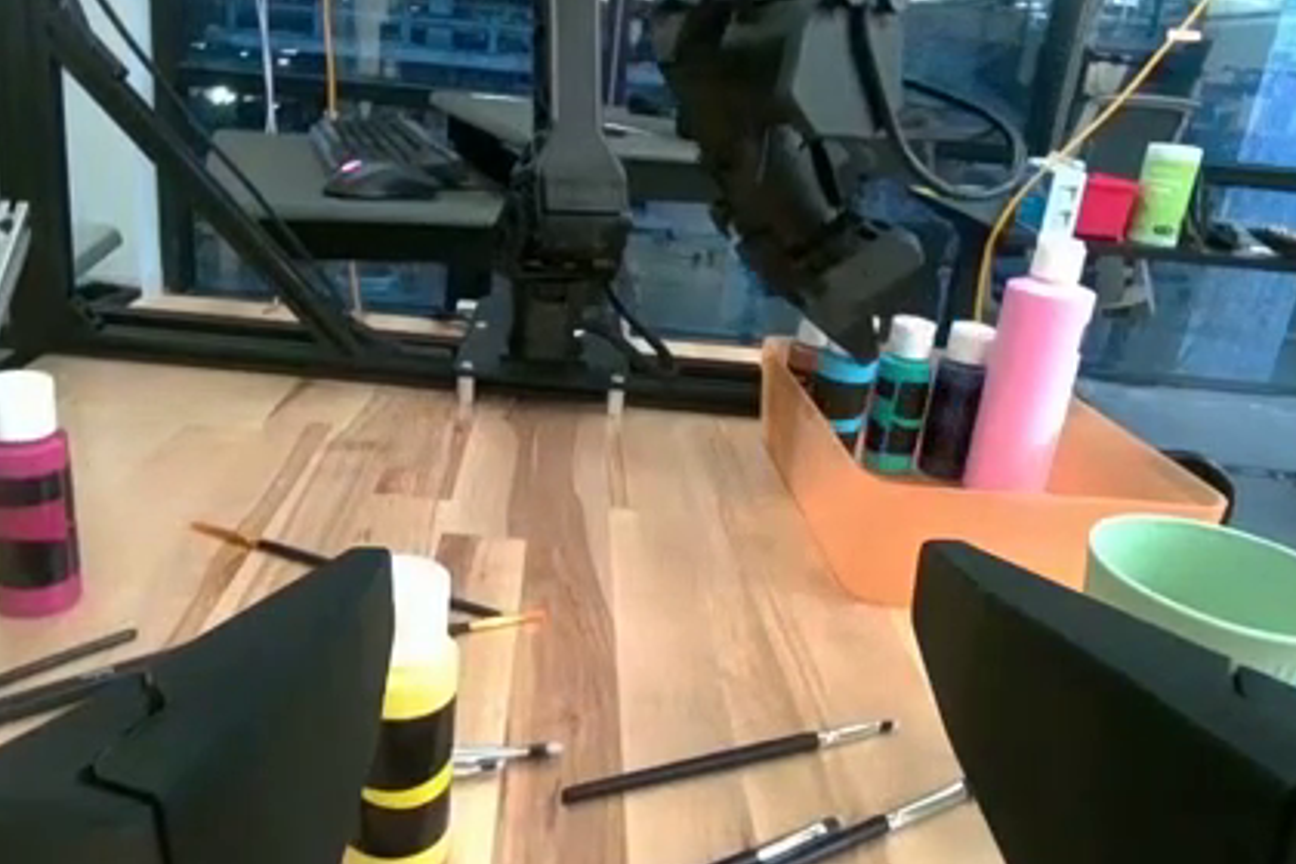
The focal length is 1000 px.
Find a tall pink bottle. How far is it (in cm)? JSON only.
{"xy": [1047, 303], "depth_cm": 57.4}
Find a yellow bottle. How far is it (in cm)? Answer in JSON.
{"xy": [396, 850], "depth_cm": 29.8}
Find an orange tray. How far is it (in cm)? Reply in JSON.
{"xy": [877, 516], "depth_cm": 47.4}
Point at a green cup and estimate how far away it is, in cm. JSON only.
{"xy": [1192, 575], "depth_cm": 35.1}
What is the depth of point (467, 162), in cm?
127.3
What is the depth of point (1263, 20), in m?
3.399
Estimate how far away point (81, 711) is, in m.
0.068
